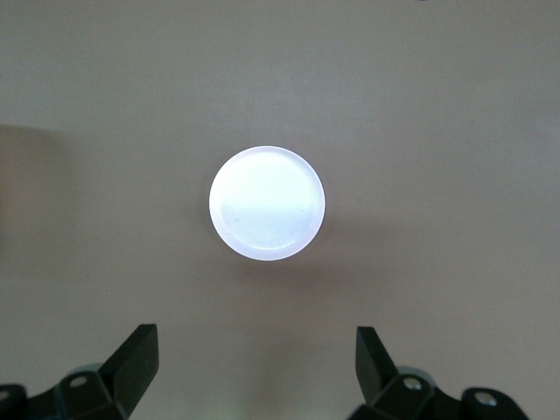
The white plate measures 18 centimetres across.
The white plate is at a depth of 55 centimetres.
